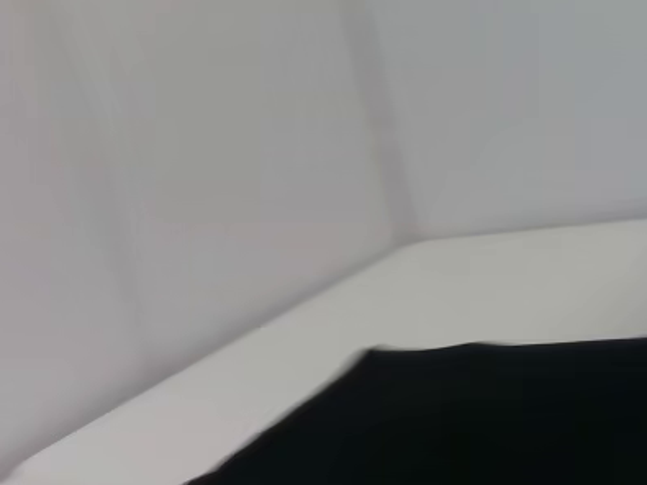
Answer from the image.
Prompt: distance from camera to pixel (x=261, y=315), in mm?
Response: 1075 mm

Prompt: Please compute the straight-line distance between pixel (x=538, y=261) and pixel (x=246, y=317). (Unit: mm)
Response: 313 mm

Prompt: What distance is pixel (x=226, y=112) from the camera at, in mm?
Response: 1035 mm

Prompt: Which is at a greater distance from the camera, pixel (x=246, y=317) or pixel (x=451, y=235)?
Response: pixel (x=451, y=235)

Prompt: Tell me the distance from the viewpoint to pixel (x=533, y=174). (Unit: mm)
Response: 1123 mm

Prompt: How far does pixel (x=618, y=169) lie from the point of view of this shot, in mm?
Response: 1050 mm

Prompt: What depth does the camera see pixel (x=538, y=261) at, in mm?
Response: 1021 mm

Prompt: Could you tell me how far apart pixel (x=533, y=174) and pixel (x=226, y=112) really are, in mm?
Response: 352 mm

